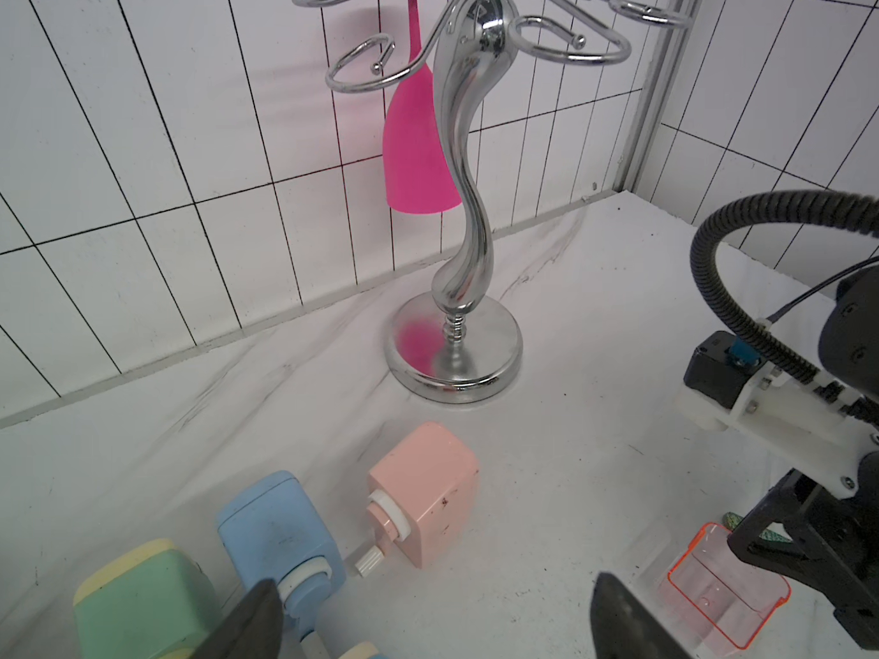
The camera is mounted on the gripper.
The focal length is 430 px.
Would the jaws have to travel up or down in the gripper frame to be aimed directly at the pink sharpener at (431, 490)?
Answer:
down
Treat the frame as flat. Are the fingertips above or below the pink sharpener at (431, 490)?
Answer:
Below
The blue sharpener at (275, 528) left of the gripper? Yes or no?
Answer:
Yes
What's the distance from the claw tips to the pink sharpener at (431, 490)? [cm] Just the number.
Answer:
17.9
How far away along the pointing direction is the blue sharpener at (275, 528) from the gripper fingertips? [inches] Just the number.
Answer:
4.7
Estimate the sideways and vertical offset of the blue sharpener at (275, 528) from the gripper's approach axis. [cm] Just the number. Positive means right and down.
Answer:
(-8.5, 11.4)
